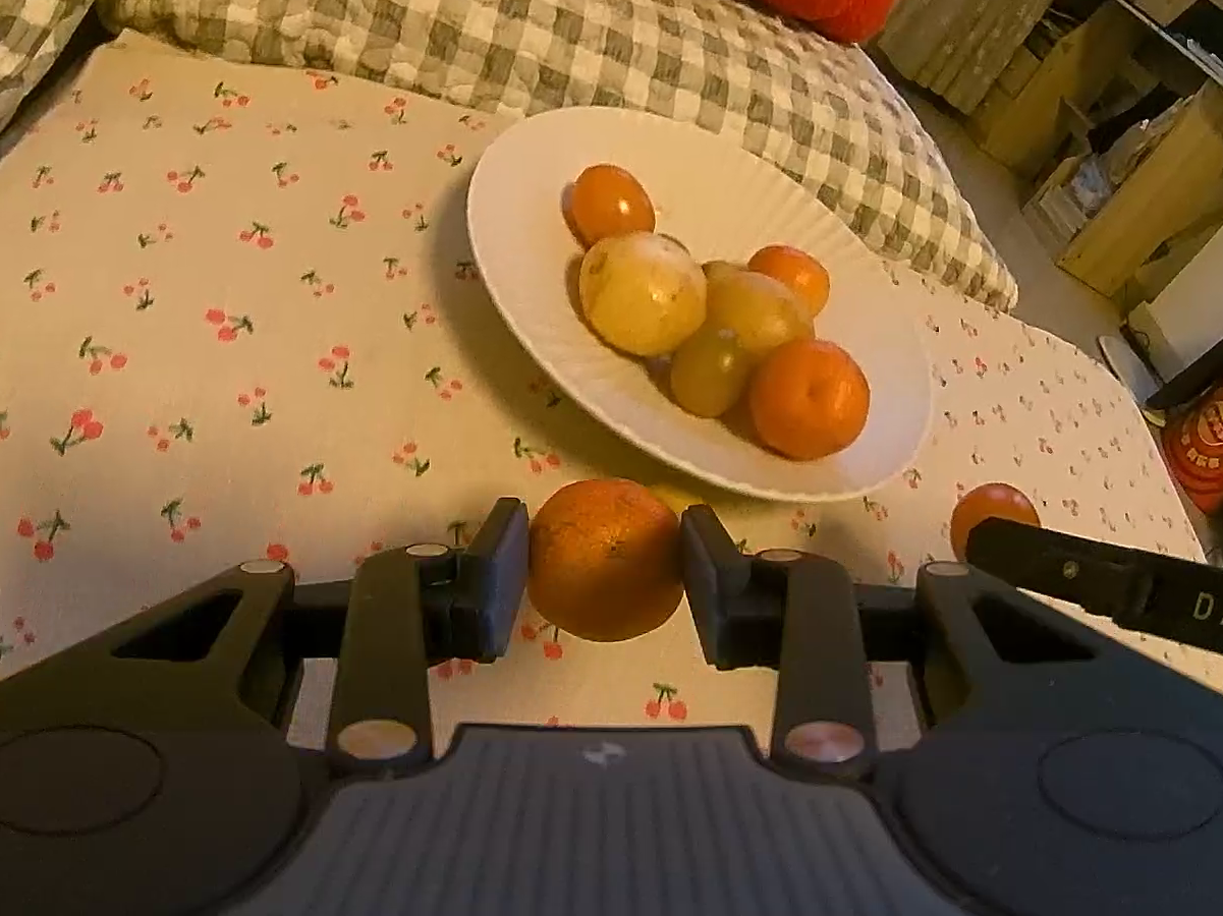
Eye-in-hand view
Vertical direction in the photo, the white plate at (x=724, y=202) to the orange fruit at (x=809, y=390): down.
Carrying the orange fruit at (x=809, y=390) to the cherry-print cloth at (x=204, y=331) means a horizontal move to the left in the frame.
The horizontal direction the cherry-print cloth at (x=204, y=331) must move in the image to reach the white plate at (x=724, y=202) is right.
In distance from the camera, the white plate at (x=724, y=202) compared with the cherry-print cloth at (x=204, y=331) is farther.
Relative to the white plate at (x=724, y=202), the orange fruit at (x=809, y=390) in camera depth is closer.
